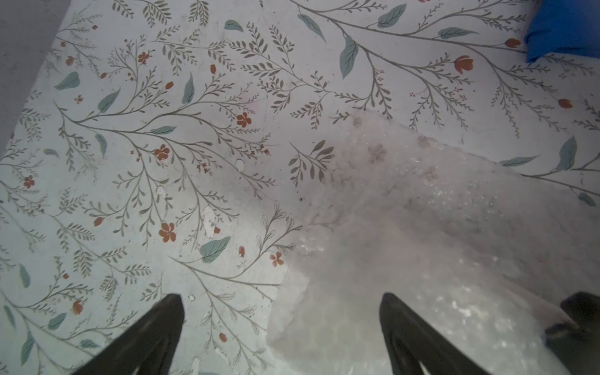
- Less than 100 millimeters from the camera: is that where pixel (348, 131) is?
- nope
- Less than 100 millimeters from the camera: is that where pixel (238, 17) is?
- nope
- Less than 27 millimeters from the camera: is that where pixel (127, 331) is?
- nope
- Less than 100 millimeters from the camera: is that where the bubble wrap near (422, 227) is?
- nope
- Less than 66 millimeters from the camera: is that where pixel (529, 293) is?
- nope
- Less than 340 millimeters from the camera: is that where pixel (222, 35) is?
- yep
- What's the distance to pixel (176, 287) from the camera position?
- 195 millimeters
